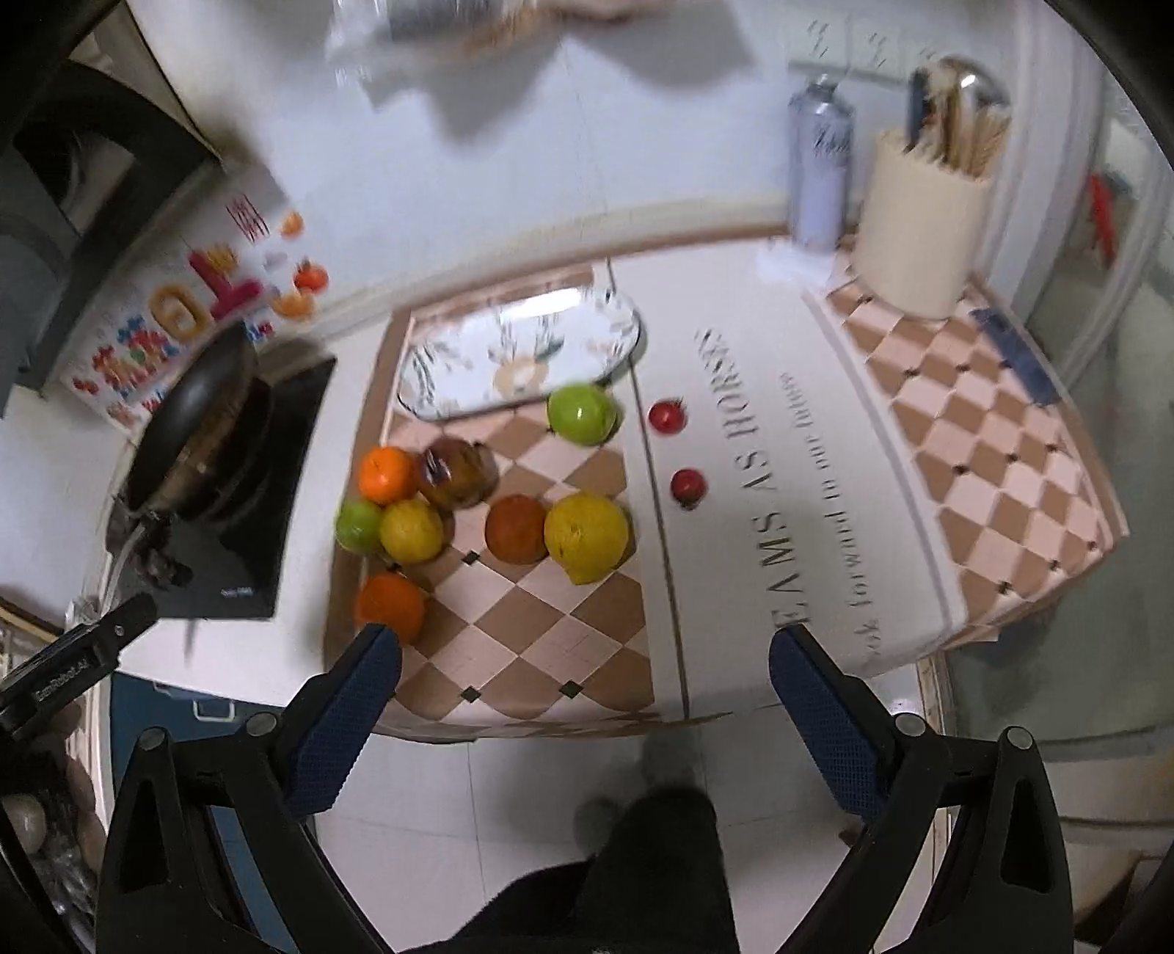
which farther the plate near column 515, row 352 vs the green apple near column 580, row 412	The plate
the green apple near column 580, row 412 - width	6 cm
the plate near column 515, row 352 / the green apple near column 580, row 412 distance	16 cm
